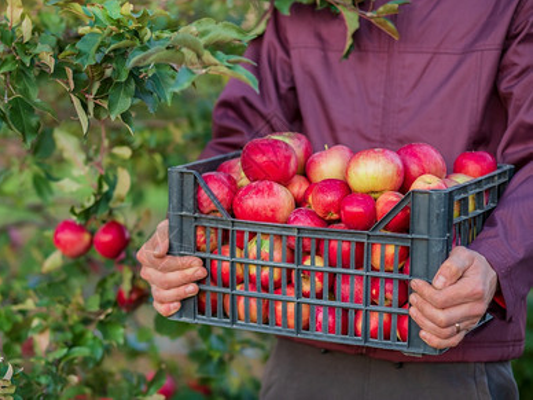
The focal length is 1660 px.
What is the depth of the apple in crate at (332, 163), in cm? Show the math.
Opposite edges: (306, 163), (348, 163)
Actual size ≈ 5.5 cm
Apparent size = 348 − 306 = 42 px
Depth = focal length × actual size / apparent size = 1660 × 5.5 / 42 = 217.4 cm
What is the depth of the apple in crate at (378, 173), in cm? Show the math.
Opposite edges: (346, 171), (404, 171)
Actual size ≈ 7.3 cm
Apparent size = 404 − 346 = 58 px
Depth = focal length × actual size / apparent size = 1660 × 7.3 / 58 = 208.9 cm
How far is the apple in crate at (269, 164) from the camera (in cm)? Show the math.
Opposite edges: (240, 160), (297, 160)
Actual size ≈ 7.3 cm
Apparent size = 297 − 240 = 57 px
Depth = focal length × actual size / apparent size = 1660 × 7.3 / 57 = 212.6 cm
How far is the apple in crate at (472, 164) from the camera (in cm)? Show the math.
Opposite edges: (453, 165), (497, 165)
Actual size ≈ 5.6 cm
Apparent size = 497 − 453 = 44 px
Depth = focal length × actual size / apparent size = 1660 × 5.6 / 44 = 211.3 cm
